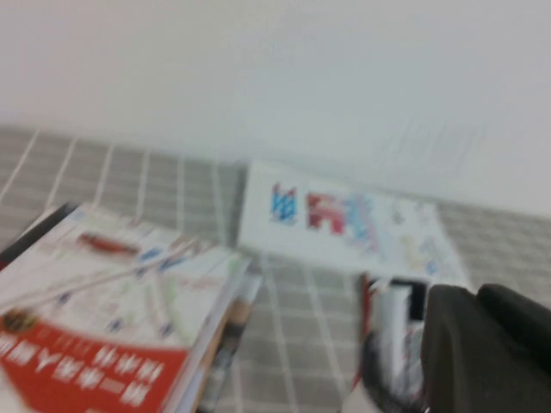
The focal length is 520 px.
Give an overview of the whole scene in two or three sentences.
Several white printed items with red and blue markings lie on a grey surface crossed by pale lines, with a plain white wall behind. A dark gripper part enters at the lower right, near a white and black object with a bit of red. The image is out of focus, so the printed text can't be read.
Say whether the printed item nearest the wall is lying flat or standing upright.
Lying flat
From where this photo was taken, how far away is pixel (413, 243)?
roughly 68.1 cm
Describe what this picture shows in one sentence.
A blurry view of printed papers or magazines and a few other items on a grey surface with pale lines, in front of a plain white wall.
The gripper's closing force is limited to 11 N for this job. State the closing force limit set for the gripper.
11 N
